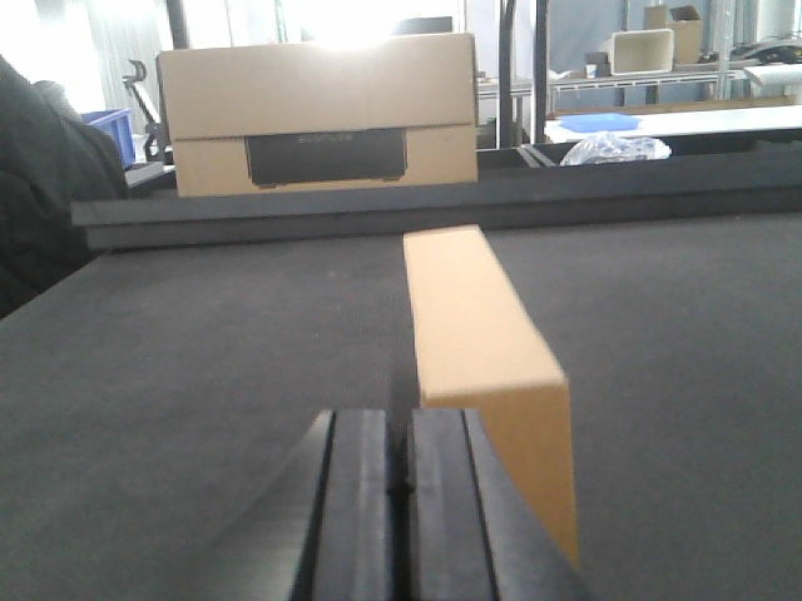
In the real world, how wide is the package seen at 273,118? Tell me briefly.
Looks like 21.5 centimetres.

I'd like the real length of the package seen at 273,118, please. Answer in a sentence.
It's 47.2 centimetres long.

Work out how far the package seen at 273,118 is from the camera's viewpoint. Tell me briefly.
Maybe 95.2 centimetres.

